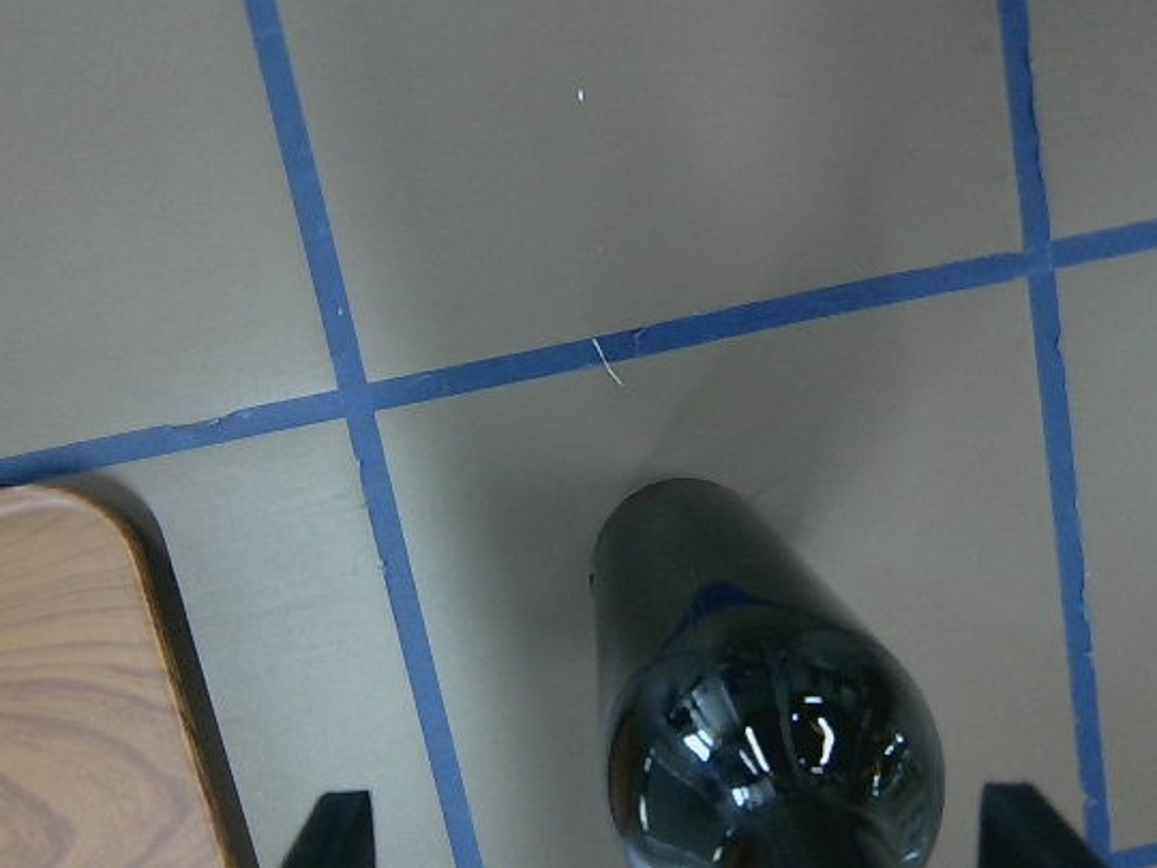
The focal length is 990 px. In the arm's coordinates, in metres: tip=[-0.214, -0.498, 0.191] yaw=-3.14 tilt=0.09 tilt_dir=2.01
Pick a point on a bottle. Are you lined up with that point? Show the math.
Bottle: at (774, 764)
Spot straight below the gripper: (653, 733)
Offset right in the image ~ 0.020 m
Offset up in the image ~ 0.000 m
Image right, in the arm's axes = (cos(yaw), sin(yaw)) = (cos(-3.14), sin(-3.14)) = (-1.000, -0.002)
Image up, in the arm's axes = (-sin(yaw), cos(yaw)) = (0.002, -1.000)
Move = offset right * image right + offset up * image up = 0.020 * (-1.000, -0.002) + 0.000 * (0.002, -1.000) = (-0.020, 0.000) m
Target = tip + move = (-0.214, -0.498) + (-0.020, 0.000) = (-0.234, -0.498) m
Distance to move = sqrt((-0.020)**2 + 0.000**2) = 0.02000 m
Lined up (within 0.02 m)? 0.02000 >= 0.02, so no
